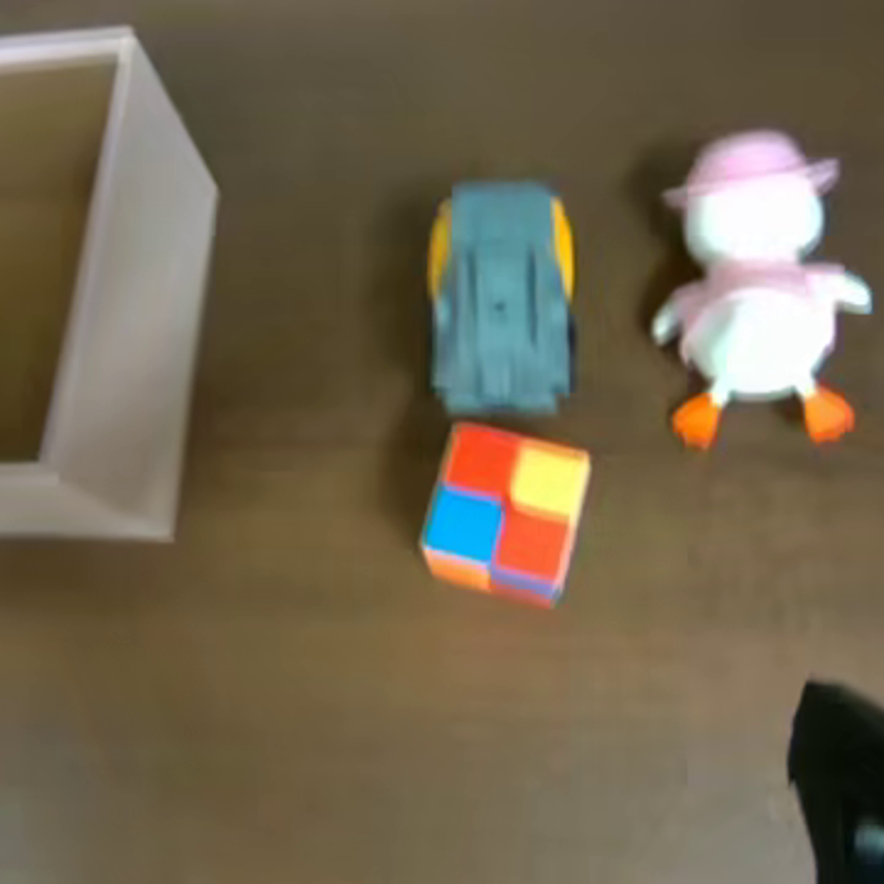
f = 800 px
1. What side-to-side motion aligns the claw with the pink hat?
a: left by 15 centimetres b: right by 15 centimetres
b
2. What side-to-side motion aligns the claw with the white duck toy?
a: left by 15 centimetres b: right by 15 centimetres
b
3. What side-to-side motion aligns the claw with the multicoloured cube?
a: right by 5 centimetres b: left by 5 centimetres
a
